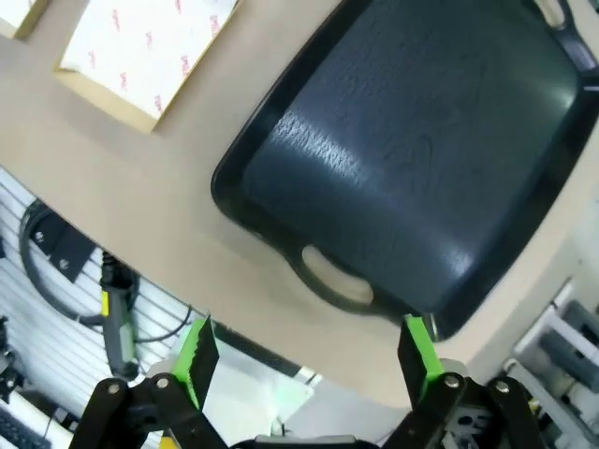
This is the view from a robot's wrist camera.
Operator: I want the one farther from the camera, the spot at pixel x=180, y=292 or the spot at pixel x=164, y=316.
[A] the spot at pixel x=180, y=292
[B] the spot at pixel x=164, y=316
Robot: B
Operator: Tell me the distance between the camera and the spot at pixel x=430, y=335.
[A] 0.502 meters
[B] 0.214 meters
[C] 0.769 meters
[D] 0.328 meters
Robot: D
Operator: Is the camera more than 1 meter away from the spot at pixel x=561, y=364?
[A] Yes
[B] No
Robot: A
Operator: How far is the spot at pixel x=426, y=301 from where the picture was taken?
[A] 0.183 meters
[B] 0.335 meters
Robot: B
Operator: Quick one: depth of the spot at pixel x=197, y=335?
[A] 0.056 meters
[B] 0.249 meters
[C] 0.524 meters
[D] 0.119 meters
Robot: D
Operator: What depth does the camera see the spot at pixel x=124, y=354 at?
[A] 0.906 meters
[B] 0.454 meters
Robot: B
